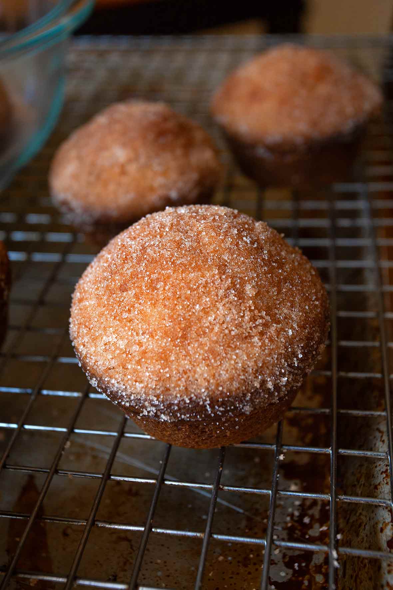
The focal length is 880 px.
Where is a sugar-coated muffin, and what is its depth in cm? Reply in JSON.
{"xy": [199, 324], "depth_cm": 24.6}
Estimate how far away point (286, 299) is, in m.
0.254
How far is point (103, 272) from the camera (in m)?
0.265
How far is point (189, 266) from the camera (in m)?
0.253
